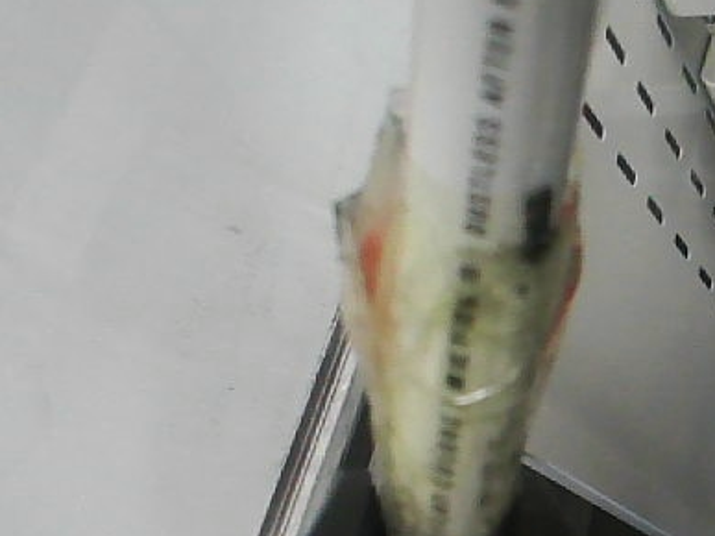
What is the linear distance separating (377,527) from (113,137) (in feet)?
0.444

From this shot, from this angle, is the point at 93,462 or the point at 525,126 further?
the point at 93,462

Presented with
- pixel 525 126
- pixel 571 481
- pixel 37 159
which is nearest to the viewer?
pixel 525 126

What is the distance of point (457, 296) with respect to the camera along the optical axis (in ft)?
0.257

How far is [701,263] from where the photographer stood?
0.496m

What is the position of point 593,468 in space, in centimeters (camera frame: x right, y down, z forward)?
(10.8, 9.2, 41.0)

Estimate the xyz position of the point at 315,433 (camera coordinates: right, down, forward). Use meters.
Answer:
(-0.012, 0.047, 0.260)

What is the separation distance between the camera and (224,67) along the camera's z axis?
22.8 centimetres

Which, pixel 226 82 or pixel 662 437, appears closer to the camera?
pixel 226 82

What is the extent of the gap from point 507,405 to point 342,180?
0.183 metres

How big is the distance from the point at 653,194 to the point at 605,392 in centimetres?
10.3

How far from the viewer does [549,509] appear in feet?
0.333

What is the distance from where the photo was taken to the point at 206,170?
226 millimetres

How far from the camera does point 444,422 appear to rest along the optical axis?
0.282 ft

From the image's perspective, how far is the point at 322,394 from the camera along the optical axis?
0.860 ft

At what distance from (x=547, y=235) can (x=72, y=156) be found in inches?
5.77

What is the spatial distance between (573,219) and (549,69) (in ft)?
0.054

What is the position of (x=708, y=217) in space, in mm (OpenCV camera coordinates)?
(197, -29, 498)

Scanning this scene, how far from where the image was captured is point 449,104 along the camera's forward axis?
0.070 m

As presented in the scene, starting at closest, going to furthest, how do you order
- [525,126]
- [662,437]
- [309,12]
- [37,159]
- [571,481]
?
1. [525,126]
2. [37,159]
3. [309,12]
4. [571,481]
5. [662,437]

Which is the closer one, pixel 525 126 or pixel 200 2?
pixel 525 126

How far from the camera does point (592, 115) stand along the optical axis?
39.0 centimetres
